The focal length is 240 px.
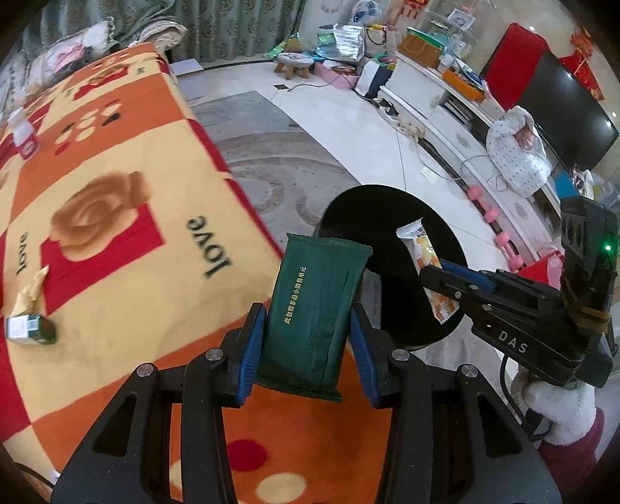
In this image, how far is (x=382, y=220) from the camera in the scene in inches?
12.88

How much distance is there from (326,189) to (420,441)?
932 millimetres

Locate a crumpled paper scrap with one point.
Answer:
(33, 289)

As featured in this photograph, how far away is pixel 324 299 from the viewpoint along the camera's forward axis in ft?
0.38

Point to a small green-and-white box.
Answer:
(30, 330)

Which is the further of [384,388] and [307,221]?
[307,221]

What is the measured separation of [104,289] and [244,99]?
1.37 metres

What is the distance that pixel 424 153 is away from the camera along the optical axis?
1279 millimetres

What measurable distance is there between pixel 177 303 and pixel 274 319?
0.314ft

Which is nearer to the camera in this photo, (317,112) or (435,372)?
(435,372)

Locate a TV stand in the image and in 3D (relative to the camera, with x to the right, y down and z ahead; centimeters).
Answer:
(465, 128), at (95.5, -75.5, 106.0)

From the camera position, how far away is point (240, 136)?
3.188ft

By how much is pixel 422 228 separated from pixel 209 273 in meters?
0.18

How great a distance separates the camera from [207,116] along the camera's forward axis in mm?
1011

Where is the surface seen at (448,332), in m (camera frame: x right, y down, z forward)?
(0.145, 0.081, 0.205)

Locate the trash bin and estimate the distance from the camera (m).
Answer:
(368, 216), 0.316 m

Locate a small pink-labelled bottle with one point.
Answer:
(23, 135)

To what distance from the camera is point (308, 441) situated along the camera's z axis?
0.441 ft

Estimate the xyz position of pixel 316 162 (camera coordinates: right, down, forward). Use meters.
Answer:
(0.041, -0.397, 0.986)

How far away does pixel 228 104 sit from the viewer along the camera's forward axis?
3.589 feet

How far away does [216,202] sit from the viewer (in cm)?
20.8

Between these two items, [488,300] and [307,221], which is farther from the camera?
[307,221]

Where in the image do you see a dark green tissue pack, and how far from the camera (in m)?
(316, 310), 0.113 m
